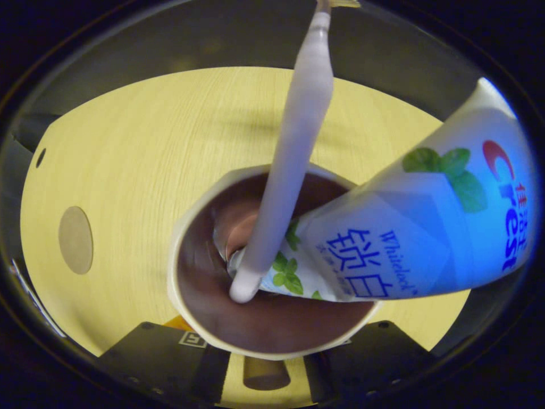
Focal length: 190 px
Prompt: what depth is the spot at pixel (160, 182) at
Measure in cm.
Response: About 16.1 centimeters from the camera.

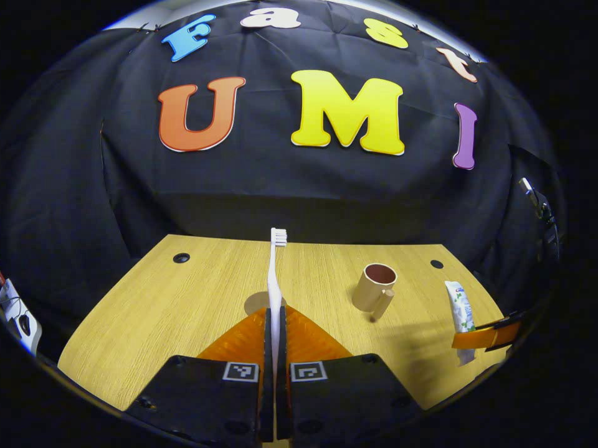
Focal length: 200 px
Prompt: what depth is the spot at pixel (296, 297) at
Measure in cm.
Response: About 40.2 centimeters from the camera.

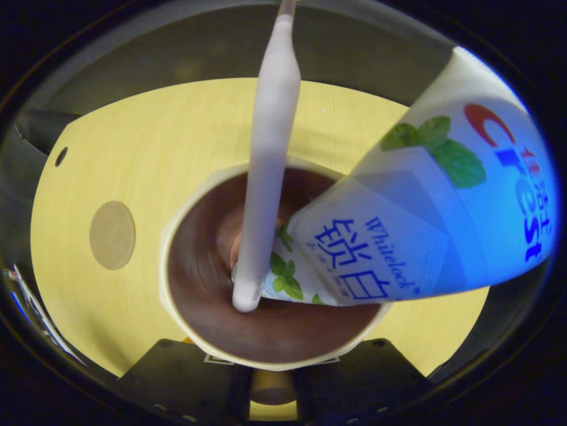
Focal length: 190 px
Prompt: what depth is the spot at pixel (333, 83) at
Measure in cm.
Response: About 24.9 centimeters from the camera.

